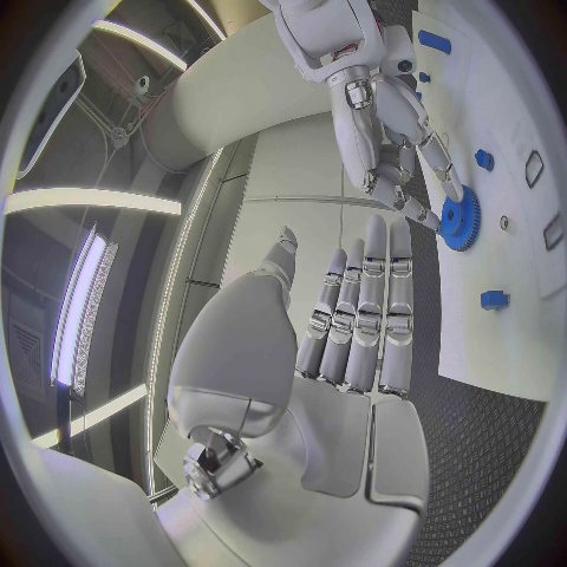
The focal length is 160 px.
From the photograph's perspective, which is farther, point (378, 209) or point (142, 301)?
point (142, 301)

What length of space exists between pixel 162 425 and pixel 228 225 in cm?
190.8

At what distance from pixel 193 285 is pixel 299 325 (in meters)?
1.303

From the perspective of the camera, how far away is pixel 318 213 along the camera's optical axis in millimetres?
959

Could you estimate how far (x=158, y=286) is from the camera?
1285mm

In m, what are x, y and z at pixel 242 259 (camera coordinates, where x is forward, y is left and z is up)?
(1.087, 0.304, 0.148)

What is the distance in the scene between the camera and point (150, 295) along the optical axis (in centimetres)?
131.0

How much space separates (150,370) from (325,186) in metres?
2.009

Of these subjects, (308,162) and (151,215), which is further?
(151,215)

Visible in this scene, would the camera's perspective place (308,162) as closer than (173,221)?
Yes

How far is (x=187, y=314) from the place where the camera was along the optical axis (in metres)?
1.558

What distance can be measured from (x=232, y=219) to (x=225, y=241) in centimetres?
20.3

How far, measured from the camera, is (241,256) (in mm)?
1093

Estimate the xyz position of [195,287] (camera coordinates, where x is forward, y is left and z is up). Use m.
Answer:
(1.566, 0.977, -0.016)

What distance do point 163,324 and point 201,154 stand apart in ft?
4.783

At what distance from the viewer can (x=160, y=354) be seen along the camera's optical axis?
4.224 ft

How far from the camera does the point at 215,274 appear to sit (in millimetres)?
1499

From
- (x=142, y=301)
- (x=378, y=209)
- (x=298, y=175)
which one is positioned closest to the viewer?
(x=378, y=209)

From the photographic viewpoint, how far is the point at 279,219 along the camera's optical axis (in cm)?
103.8

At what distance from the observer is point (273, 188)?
1.091 meters

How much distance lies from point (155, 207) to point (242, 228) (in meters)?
0.819

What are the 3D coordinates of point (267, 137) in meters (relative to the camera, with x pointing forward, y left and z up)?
(1.191, 0.167, 1.058)

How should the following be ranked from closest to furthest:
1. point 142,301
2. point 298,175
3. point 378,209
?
point 378,209 → point 298,175 → point 142,301
